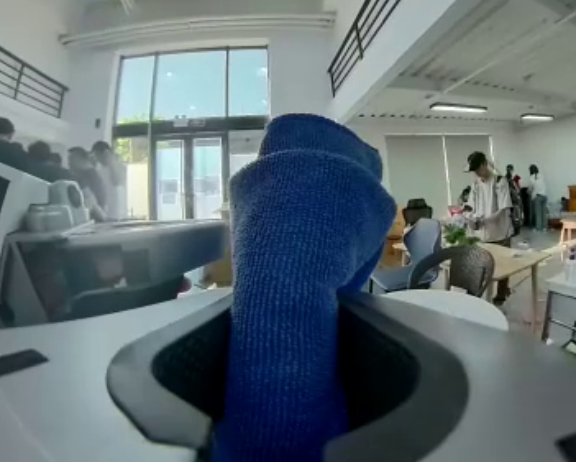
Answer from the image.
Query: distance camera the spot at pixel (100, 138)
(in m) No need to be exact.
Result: 4.19 m
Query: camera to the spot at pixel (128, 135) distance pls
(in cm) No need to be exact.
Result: 449 cm
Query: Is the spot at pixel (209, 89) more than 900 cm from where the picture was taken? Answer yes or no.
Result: no
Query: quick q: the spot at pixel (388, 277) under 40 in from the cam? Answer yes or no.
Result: no
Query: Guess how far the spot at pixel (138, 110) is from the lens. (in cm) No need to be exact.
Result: 444 cm
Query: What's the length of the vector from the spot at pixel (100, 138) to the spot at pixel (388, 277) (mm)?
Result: 5625 mm
